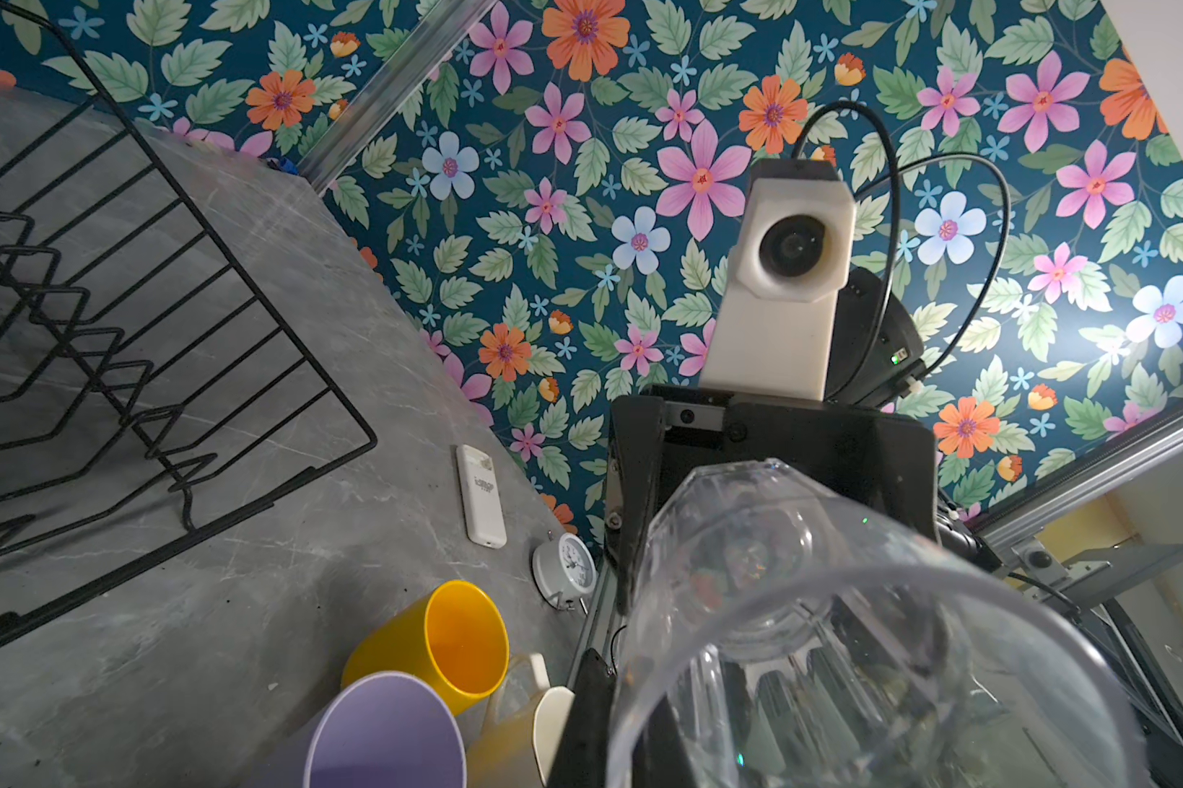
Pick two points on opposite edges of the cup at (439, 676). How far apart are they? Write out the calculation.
Actual span ≈ 7.8 cm
Edge pixels: (397, 613), (462, 711)
Span in the image = √((462 - 397)² + (711 - 613)²) = 118 px
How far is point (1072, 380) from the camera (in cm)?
68.2
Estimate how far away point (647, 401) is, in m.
0.177
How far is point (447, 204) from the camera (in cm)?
74.1
